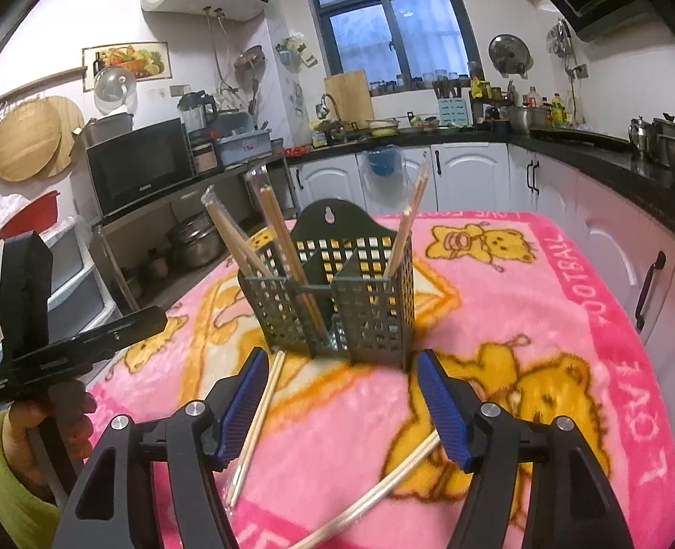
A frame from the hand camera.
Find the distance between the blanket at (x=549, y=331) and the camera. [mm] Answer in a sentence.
That's 243mm.
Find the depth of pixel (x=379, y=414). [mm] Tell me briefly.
Depth: 226mm.
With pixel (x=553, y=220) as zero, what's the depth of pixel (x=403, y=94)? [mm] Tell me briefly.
About 958mm further away.
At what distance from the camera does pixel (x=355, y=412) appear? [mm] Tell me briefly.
233mm or so.
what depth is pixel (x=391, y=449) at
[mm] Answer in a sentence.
It's about 191mm away.
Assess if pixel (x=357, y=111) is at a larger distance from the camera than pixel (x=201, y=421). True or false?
true
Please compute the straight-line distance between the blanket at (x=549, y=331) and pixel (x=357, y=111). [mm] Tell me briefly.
Around 1927mm, point to point.
